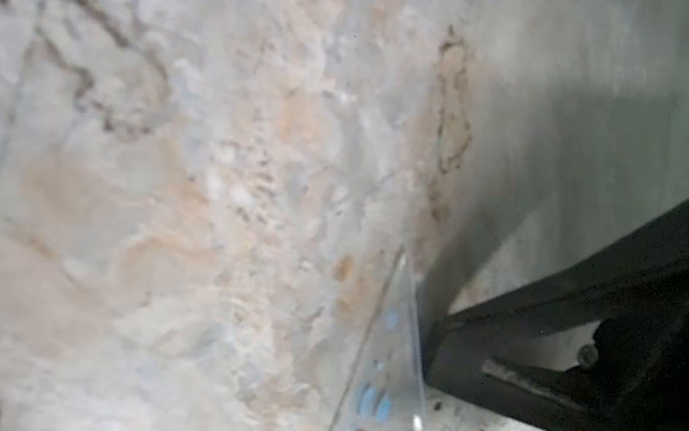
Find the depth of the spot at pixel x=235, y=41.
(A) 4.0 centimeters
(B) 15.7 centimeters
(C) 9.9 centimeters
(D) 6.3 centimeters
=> C
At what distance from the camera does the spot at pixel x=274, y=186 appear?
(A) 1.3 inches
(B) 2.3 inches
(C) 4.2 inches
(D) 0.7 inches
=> C
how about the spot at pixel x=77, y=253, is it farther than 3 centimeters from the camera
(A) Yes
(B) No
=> A
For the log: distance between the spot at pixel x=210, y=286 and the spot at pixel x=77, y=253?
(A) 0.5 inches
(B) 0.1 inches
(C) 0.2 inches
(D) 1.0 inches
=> D
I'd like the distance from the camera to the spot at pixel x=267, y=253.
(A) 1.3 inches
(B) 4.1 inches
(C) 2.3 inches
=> B
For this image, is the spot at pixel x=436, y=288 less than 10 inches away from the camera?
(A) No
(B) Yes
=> B
